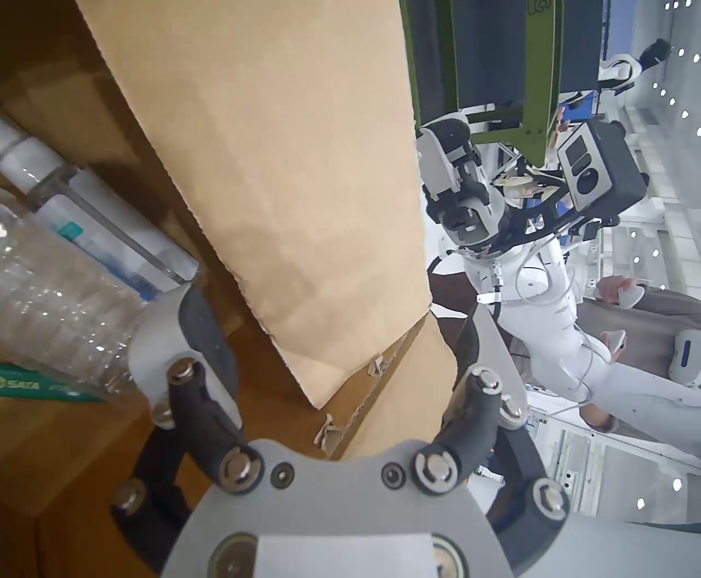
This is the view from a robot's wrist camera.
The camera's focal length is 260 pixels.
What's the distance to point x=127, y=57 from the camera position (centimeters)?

7.8 centimeters

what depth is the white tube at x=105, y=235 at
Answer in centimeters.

14.3 centimeters

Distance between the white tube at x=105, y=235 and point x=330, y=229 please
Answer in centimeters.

12.9 centimeters

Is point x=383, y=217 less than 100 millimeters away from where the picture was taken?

no

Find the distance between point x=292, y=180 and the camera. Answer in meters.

0.119 meters

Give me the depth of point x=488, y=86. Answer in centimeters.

90.6 centimeters

